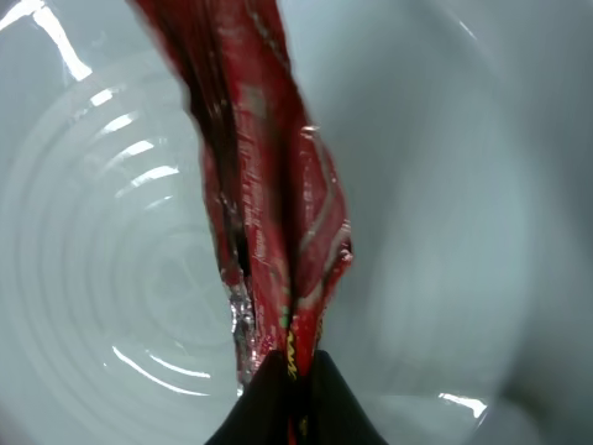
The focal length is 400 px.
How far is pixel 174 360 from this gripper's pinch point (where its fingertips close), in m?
0.03

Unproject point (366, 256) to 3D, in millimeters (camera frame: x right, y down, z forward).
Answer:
(16, 8, 92)

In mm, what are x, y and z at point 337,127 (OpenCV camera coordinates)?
(9, -20, 86)

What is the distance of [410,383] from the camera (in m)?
0.10

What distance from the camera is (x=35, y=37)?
0.09m

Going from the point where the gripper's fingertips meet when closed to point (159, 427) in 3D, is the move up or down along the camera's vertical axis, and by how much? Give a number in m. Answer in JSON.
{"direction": "down", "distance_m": 0.020}

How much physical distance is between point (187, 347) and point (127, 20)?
0.08 metres

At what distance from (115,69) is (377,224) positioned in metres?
0.07

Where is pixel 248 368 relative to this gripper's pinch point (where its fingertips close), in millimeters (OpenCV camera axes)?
(-12, 1, 2)

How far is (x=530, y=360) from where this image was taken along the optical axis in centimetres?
9.2

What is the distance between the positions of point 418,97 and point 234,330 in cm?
6.8

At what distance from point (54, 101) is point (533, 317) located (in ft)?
0.39

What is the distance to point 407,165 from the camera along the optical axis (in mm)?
85

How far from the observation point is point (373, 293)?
93 mm

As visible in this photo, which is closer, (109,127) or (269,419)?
(269,419)

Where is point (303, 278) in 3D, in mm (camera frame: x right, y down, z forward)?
(1, 12, 85)

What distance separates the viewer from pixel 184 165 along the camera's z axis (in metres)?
0.09

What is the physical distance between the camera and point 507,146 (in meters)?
0.08

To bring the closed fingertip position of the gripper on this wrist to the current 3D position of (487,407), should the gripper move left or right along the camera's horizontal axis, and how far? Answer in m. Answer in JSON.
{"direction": "right", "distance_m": 0.046}

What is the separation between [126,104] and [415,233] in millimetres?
71

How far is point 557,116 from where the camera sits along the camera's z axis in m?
0.08

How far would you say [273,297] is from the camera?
84mm

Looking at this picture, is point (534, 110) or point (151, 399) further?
point (151, 399)
